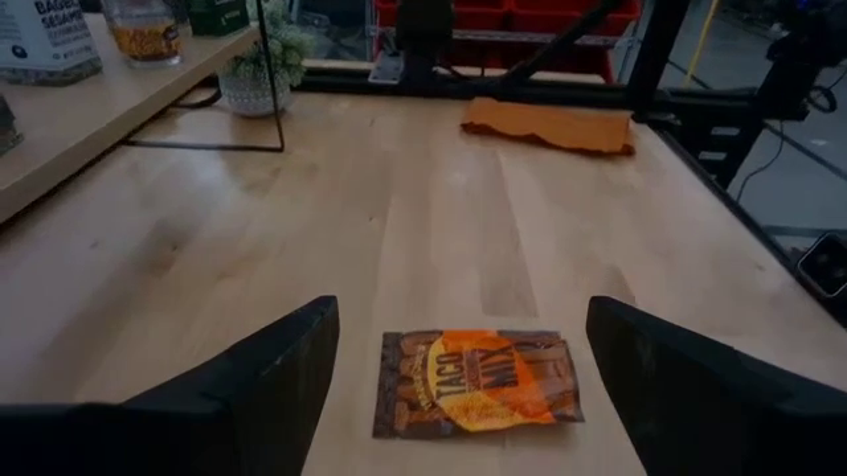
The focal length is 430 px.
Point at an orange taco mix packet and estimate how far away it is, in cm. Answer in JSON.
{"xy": [469, 381], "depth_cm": 27.2}
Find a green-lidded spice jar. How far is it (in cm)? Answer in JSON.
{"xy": [225, 24], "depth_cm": 38.7}
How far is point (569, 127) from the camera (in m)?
0.609
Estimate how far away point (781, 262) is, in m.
0.404
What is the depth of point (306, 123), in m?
0.600
